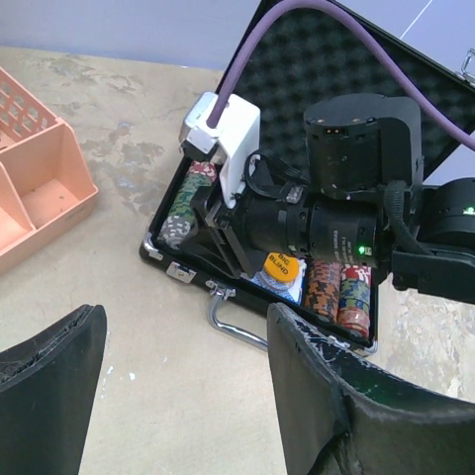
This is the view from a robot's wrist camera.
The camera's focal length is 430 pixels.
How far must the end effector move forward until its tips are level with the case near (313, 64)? About 41.2 centimetres.
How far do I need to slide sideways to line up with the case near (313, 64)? 13.4 centimetres to the right.
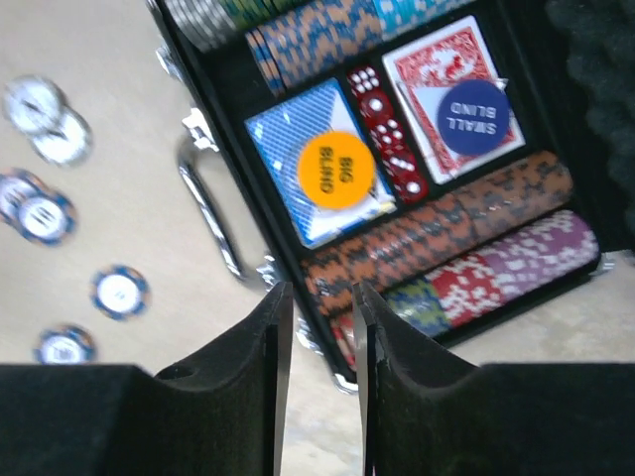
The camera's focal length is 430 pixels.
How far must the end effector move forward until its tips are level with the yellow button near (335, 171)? About 12.3 centimetres.
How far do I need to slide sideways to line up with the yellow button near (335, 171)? 0.7 centimetres to the right.
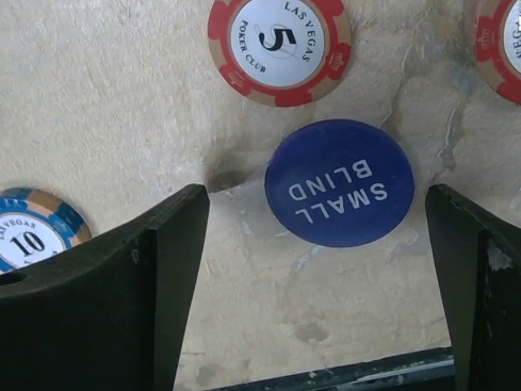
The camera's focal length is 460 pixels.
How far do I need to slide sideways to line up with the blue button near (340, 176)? 0.7 centimetres to the right.
